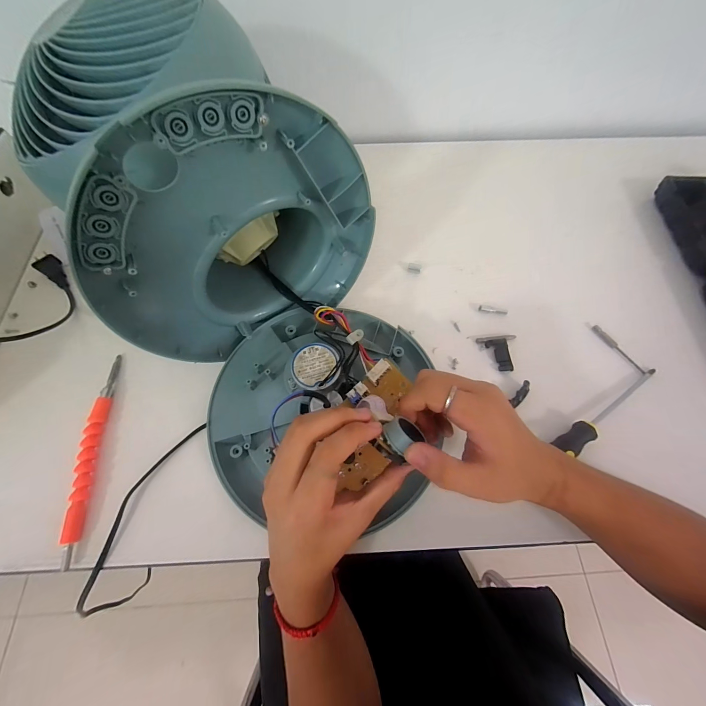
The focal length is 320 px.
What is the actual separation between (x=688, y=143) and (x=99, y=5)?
75.7 centimetres

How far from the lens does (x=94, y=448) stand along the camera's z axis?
0.328 metres

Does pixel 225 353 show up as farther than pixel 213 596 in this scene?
No

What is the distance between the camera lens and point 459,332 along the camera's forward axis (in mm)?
390

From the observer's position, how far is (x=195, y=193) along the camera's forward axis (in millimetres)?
234

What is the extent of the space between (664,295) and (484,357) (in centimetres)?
26.9

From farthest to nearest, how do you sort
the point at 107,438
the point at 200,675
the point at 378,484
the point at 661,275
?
the point at 200,675 > the point at 661,275 > the point at 107,438 > the point at 378,484

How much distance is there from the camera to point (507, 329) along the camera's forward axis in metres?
0.390

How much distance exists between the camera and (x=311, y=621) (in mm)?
242

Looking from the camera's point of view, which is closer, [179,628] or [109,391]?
[109,391]

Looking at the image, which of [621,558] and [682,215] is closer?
[621,558]

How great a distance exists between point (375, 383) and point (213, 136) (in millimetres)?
236

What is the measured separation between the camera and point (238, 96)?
0.195 m

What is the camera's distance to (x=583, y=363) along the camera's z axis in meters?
0.372

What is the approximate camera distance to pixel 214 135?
20.2 centimetres

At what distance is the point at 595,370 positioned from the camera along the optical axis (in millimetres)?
367

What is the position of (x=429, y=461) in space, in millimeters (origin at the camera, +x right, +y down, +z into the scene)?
(52, 74, 216)

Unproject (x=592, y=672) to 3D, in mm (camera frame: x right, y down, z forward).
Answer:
(346, 462, 455)

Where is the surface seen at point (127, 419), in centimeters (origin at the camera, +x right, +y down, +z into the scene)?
(-24.8, 7.3, 34.7)

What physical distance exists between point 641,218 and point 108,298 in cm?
65.9

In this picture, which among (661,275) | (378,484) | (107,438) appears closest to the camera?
(378,484)

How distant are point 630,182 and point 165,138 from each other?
1.961 ft

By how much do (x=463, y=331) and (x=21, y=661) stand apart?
1.268m
